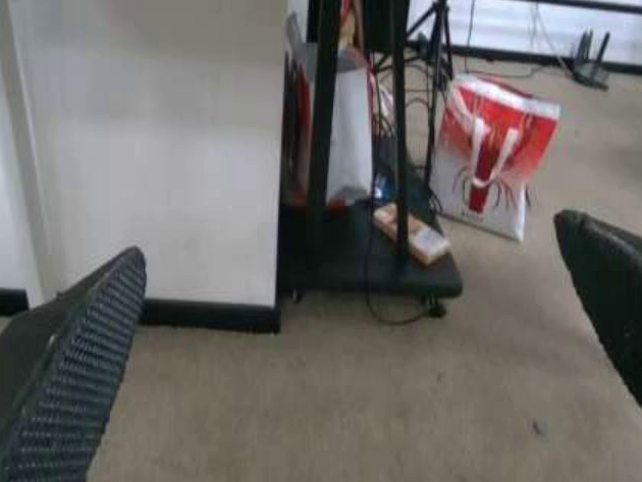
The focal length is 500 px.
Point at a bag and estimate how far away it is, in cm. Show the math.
Pixel: (497, 129)
Opposite edges: (436, 140), (535, 170)
Apparent size = √((535 − 436)² + (170 − 140)²) = 103 px
Real size ≈ 26.4 cm
Distance = focal length × real size / apparent size = 500 × 26.4 / 103 = 128.2 cm
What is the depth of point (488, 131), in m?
1.315
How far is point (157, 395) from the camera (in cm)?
87.2
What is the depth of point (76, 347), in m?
0.086
